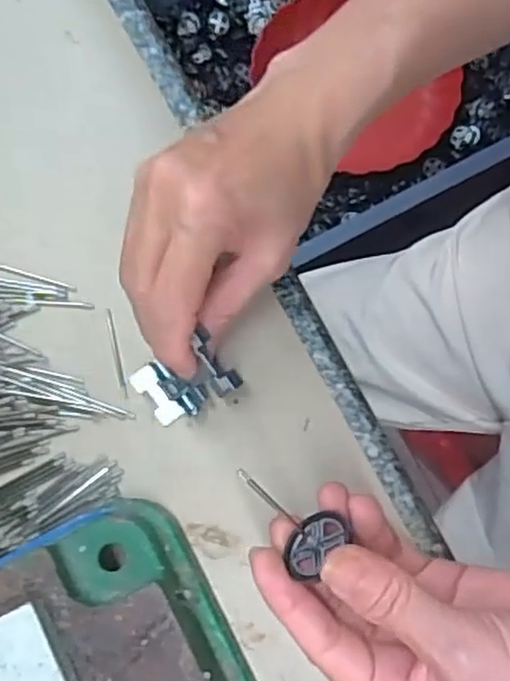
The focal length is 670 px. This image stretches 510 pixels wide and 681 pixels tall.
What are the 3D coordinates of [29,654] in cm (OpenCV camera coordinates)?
(-8.5, 11.9, 24.5)

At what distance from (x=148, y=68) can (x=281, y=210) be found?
0.478ft

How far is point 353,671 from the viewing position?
22.7 cm

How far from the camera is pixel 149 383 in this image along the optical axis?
31.2 cm

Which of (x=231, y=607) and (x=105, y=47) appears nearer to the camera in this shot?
(x=231, y=607)

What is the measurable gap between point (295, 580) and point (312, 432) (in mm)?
85

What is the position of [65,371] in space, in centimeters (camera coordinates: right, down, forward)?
(-9.1, 1.7, 32.9)

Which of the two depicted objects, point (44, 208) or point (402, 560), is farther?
point (44, 208)

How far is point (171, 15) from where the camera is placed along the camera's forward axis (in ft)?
2.882

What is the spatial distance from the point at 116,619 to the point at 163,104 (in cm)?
25.4

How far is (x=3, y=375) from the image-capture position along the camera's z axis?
0.331 meters

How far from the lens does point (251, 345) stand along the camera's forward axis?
0.323 metres

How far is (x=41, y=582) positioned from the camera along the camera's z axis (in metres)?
0.263

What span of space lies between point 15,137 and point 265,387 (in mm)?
185

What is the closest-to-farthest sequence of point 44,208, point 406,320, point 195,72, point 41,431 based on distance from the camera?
point 41,431
point 44,208
point 406,320
point 195,72

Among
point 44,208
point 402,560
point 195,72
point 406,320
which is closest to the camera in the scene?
point 402,560

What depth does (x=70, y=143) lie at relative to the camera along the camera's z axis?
36.5cm

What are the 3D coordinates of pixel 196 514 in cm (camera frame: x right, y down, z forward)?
(-2.7, 8.1, 30.3)

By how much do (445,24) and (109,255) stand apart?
0.186 metres

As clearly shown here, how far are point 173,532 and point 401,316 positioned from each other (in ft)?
0.943

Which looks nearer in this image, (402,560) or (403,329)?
(402,560)

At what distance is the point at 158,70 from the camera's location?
14.53 inches

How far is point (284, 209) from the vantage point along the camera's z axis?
275 mm
